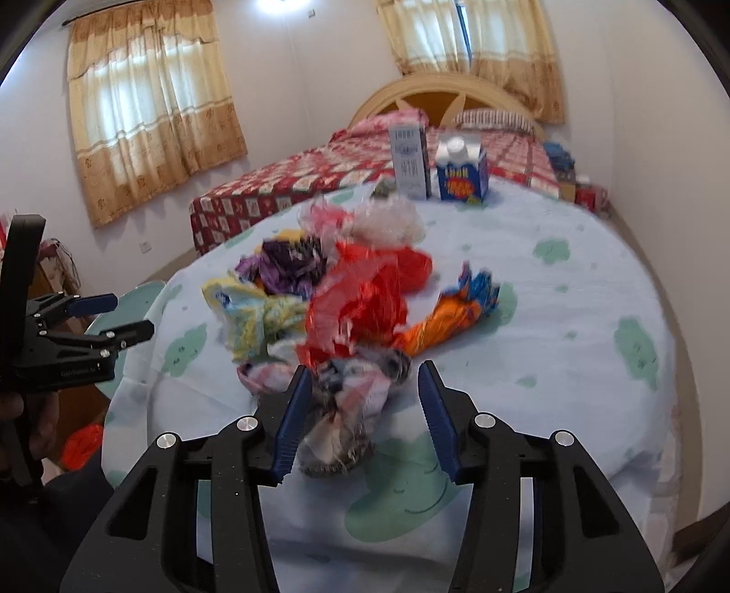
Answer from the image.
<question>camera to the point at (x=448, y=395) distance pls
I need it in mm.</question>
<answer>Somewhere near 89 mm.</answer>
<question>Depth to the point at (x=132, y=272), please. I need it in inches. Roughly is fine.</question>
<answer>That's 65 in.</answer>
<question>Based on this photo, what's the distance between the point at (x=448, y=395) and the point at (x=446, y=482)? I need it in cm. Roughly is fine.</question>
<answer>Roughly 5 cm in a straight line.</answer>
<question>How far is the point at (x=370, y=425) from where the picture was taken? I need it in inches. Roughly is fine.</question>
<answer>Close to 4 in.</answer>
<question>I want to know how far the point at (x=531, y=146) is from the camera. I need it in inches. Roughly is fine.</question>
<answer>43 in, roughly.</answer>
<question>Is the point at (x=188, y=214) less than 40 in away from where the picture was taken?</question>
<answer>no</answer>
